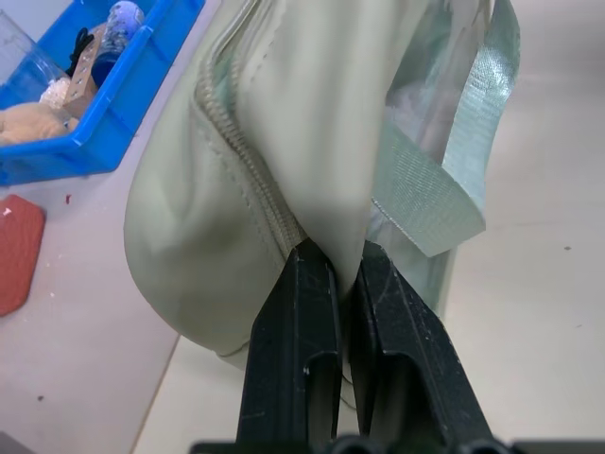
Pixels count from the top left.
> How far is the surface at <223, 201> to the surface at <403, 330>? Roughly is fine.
Somewhere around 5 cm.
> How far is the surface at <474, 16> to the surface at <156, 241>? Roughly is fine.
Somewhere around 16 cm.
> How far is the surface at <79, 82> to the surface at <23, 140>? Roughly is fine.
Somewhere around 11 cm.
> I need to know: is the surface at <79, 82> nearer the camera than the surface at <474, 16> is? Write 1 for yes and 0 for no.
0
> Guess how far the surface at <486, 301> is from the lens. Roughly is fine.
Its depth is about 19 cm.
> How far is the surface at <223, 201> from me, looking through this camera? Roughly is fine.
Its depth is about 8 cm.
